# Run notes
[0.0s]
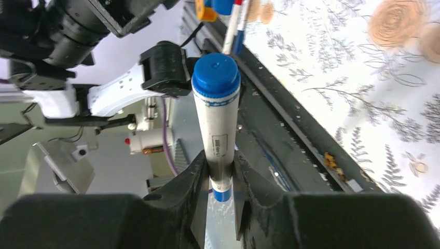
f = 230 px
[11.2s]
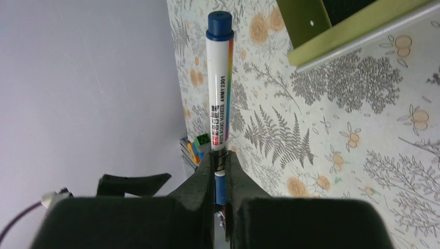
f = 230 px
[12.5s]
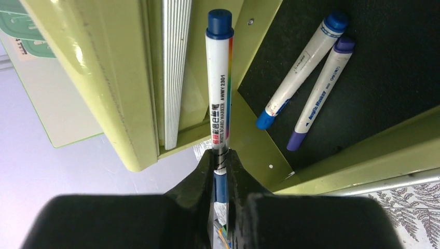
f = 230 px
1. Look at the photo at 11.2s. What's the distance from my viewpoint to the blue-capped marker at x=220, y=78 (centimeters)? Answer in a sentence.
From where the picture was taken, the blue-capped marker at x=220, y=78 is about 9.4 cm away.
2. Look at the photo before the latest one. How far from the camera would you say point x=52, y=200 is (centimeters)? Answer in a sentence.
The distance from the camera to point x=52, y=200 comes out to 32.4 cm.
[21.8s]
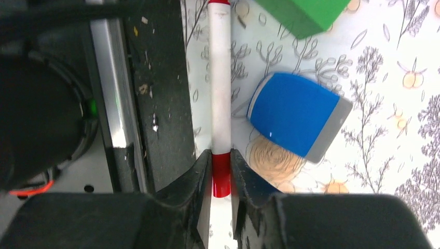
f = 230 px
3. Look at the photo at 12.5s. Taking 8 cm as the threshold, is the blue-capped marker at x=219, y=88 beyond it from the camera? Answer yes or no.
yes
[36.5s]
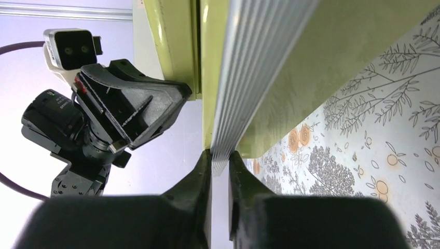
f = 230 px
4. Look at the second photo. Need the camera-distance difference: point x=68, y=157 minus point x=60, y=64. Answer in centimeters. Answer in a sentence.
The front-to-back separation from point x=60, y=64 back to point x=68, y=157 is 8.8 cm.
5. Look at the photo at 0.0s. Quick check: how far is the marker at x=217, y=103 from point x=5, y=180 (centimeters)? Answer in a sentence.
The estimated distance from point x=5, y=180 to the marker at x=217, y=103 is 360.0 cm.
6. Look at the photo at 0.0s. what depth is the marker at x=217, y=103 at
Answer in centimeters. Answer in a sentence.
The photo places the marker at x=217, y=103 at a depth of 7.3 cm.
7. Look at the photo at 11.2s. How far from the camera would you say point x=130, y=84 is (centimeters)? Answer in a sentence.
The distance from the camera to point x=130, y=84 is 68.7 cm.
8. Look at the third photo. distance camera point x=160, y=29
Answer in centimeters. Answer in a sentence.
Relative to the camera, point x=160, y=29 sits at a depth of 10.2 cm.
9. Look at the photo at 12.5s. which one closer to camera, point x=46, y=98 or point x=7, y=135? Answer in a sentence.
Comparing point x=46, y=98 and point x=7, y=135, the smaller distance from the camera belongs to point x=46, y=98.
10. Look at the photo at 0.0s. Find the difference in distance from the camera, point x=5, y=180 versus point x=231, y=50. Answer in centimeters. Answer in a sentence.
Point x=5, y=180 sits deeper in the scene than point x=231, y=50, by 216.4 cm.
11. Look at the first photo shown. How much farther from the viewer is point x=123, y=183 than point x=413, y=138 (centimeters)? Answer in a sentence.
From the camera, point x=123, y=183 is more distant than point x=413, y=138 by 207.2 cm.
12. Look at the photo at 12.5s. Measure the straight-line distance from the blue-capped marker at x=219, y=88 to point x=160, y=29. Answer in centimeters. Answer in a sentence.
As the crow flies, the blue-capped marker at x=219, y=88 to point x=160, y=29 is 3.9 cm.
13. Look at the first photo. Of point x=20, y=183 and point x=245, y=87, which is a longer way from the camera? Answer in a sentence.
Of point x=20, y=183 and point x=245, y=87, the one with the larger depth is point x=20, y=183.
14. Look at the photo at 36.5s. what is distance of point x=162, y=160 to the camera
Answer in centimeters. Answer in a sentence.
Seen from the camera, point x=162, y=160 lies at a depth of 80.3 cm.
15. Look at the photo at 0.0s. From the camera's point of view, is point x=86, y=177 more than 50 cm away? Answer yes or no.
yes
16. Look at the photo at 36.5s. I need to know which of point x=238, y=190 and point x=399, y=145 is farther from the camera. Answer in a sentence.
Of the two, point x=238, y=190 and point x=399, y=145, the farther is point x=399, y=145.
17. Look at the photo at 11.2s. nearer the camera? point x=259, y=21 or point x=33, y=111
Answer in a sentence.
In the depth comparison of point x=259, y=21 and point x=33, y=111, the closer one is point x=259, y=21.
